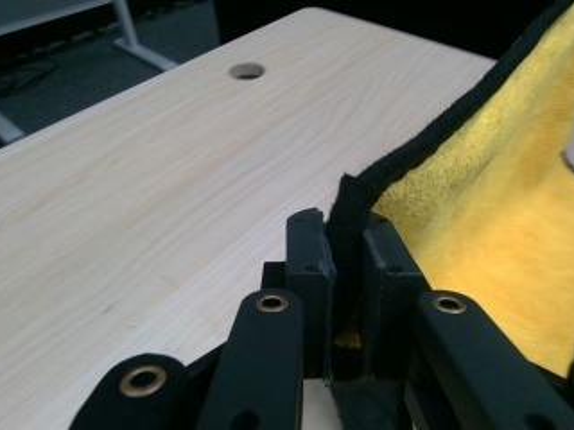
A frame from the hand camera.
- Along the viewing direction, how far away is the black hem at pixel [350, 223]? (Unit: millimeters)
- approx. 89 mm
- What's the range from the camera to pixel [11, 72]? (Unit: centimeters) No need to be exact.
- approx. 197 cm
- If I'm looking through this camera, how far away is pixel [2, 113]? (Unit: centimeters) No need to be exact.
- approx. 173 cm
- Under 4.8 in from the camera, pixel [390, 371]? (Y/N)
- Y
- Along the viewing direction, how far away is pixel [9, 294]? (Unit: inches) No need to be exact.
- approx. 12 in
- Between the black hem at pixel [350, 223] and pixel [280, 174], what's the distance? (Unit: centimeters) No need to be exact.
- approx. 30 cm
